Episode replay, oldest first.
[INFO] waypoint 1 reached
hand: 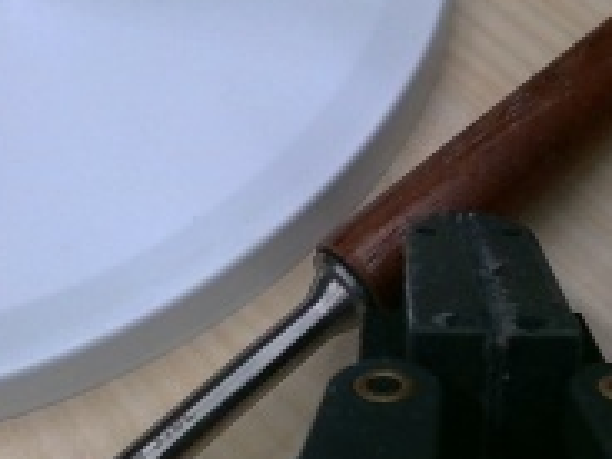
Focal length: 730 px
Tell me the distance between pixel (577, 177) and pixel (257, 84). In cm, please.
6.3
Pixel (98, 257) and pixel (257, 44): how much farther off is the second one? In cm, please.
2.0
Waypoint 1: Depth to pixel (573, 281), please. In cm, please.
12.0
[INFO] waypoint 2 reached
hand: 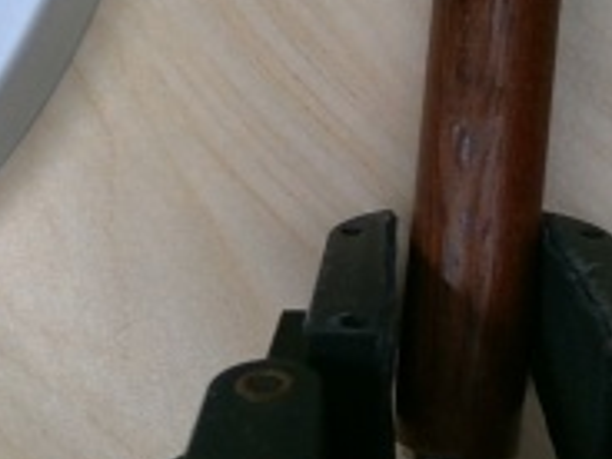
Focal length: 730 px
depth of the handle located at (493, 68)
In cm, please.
8.0
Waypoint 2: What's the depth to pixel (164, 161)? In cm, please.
11.9
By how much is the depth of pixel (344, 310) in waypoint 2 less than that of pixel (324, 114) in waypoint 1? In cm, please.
5.9
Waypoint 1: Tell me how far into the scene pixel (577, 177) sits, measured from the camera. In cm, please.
13.1
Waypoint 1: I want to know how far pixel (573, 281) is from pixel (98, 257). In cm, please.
8.0
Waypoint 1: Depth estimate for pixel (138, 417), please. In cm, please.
11.9
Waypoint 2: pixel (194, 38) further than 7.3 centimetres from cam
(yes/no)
yes
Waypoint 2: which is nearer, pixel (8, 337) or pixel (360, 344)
pixel (360, 344)
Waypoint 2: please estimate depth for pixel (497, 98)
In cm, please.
8.0
